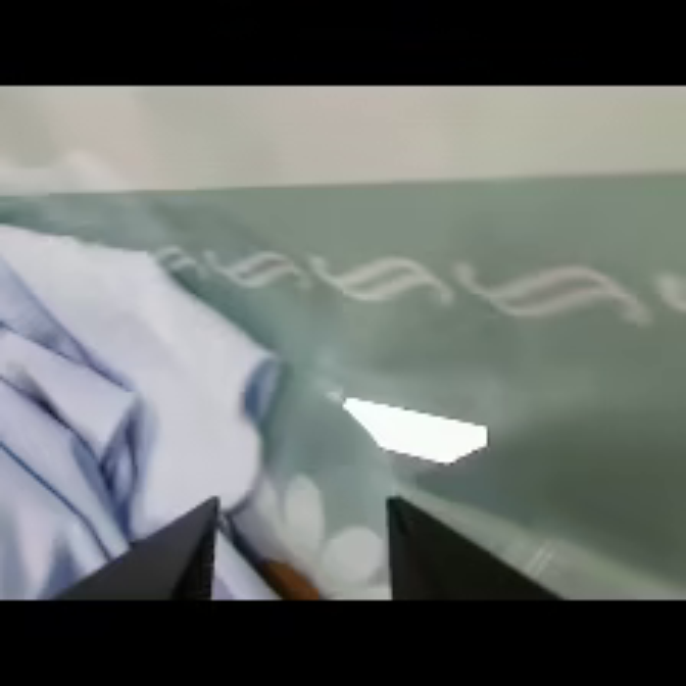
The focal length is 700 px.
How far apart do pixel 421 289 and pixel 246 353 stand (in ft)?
0.202

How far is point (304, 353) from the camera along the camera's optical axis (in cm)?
17.6

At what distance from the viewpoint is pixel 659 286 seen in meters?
0.111

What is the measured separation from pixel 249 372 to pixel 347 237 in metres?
0.056

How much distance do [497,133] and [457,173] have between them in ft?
0.036

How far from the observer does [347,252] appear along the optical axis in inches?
5.95

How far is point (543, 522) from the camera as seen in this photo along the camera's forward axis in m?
0.149

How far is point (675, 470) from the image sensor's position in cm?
12.4

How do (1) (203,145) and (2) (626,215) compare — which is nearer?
(2) (626,215)

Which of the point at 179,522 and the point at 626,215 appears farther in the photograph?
the point at 179,522

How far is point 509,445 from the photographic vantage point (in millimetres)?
145

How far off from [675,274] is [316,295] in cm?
7.7

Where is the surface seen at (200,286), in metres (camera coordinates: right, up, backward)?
(-0.027, 0.026, -0.192)

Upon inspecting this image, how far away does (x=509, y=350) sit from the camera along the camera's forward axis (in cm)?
13.5

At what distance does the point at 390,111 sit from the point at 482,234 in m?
0.028

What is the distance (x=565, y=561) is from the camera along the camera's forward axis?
15.0cm

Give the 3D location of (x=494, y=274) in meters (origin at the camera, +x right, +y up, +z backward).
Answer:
(0.036, 0.020, -0.130)

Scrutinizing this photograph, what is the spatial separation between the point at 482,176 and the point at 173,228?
0.093m

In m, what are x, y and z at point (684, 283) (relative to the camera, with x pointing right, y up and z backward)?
(0.060, 0.015, -0.109)

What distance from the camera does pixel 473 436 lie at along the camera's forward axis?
0.151 m
